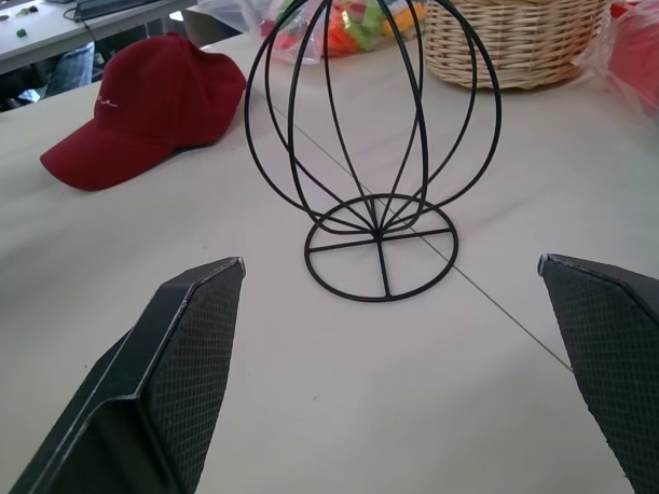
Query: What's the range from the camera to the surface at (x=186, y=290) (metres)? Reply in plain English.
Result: 0.074 m.
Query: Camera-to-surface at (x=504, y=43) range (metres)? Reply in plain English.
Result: About 0.468 m from the camera.
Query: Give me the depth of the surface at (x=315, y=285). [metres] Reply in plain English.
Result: Approximately 0.336 m.
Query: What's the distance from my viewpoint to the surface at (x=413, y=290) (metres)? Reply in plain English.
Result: Estimated at 0.316 m.
